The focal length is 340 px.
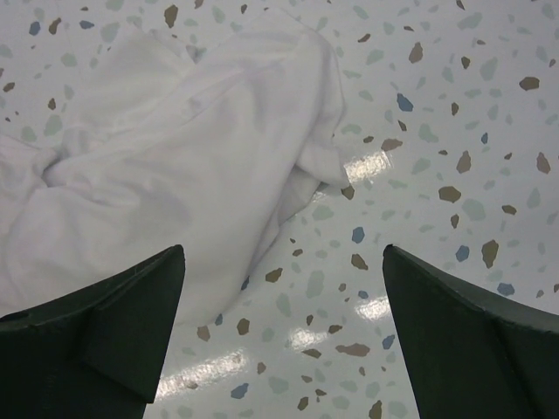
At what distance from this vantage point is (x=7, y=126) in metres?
0.36

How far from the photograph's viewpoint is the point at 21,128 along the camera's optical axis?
1.171 feet

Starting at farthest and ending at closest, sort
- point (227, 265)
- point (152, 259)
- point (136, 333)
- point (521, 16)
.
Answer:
1. point (521, 16)
2. point (227, 265)
3. point (152, 259)
4. point (136, 333)

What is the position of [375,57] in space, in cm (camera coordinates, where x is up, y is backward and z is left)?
(15.9, -34.4, -8.9)

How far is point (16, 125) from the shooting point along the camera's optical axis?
0.36 metres

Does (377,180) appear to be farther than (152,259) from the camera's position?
Yes

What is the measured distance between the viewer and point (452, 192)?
0.33m

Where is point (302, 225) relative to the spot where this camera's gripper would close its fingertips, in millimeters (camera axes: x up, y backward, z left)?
(7, -185, -17)

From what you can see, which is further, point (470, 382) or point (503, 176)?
point (503, 176)

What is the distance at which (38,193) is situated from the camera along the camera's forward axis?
12.40 inches

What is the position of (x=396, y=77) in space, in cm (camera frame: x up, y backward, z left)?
(13.8, -34.1, -11.0)

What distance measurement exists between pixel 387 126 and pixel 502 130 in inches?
4.41

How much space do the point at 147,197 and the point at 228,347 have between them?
0.16 metres

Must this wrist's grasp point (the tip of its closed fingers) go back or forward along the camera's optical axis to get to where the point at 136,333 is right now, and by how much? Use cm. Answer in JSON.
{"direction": "back", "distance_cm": 4.7}

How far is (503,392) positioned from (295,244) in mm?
267

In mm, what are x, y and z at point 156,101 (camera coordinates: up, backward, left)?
(117, -352, 134)

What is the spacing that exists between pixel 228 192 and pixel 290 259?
8.7 centimetres

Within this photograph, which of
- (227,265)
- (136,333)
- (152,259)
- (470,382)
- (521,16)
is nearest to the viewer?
(470,382)

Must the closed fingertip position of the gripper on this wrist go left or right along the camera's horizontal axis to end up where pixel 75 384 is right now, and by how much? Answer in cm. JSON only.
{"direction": "left", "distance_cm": 4.4}

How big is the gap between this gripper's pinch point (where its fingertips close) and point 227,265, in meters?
0.18

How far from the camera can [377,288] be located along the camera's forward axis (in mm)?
326

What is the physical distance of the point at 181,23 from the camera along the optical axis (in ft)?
1.17

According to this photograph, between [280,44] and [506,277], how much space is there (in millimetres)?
317

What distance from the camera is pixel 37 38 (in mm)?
364

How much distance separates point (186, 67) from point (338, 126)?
0.17 meters

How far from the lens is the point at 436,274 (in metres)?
0.11

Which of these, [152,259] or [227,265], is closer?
[152,259]
